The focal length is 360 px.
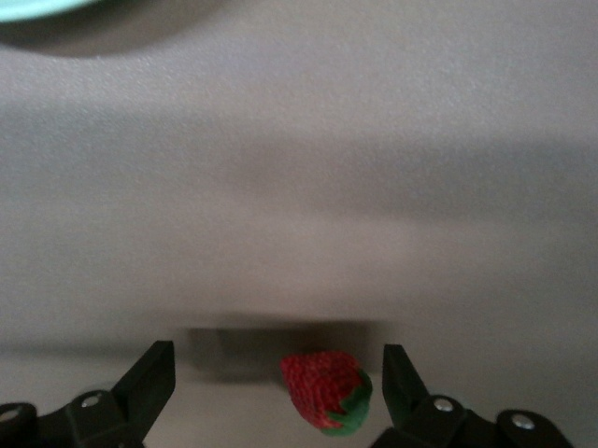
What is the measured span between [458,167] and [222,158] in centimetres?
8.9

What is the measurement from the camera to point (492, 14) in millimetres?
124

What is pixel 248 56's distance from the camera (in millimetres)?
126

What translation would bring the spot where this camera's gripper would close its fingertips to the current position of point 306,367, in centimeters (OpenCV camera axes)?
(1.2, -0.7, -2.2)

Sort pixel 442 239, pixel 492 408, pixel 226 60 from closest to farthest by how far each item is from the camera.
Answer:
pixel 226 60
pixel 442 239
pixel 492 408

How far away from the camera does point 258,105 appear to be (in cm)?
13.0

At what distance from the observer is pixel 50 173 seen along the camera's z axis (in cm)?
13.4

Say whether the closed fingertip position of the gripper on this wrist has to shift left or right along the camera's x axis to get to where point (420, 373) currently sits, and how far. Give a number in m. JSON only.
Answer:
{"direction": "right", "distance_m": 0.064}

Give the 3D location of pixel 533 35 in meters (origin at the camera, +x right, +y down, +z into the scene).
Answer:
(0.081, -0.068, 0.127)

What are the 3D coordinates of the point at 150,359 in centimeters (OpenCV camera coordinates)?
(-5.5, 4.8, 13.1)

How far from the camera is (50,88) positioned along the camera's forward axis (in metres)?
0.126

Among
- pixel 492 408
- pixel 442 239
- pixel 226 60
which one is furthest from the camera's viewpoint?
pixel 492 408

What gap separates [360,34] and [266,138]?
0.159ft

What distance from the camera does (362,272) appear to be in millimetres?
149

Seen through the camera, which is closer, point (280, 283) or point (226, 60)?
point (226, 60)

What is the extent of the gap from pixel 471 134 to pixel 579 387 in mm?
131

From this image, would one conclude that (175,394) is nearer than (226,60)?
No

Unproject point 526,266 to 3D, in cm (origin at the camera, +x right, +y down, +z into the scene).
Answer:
(9.4, 1.6, 15.0)

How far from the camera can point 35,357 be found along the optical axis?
0.155m

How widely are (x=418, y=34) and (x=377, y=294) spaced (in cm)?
9.9

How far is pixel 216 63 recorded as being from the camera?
126 millimetres

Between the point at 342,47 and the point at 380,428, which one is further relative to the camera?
the point at 380,428

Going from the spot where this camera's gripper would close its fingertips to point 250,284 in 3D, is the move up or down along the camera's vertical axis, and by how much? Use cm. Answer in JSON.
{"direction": "up", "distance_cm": 3.9}

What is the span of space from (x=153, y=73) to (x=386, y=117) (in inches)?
3.31

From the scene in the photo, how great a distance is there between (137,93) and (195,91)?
0.81 inches

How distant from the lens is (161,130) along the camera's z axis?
13.1 cm

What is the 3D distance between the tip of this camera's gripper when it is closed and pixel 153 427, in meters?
0.066
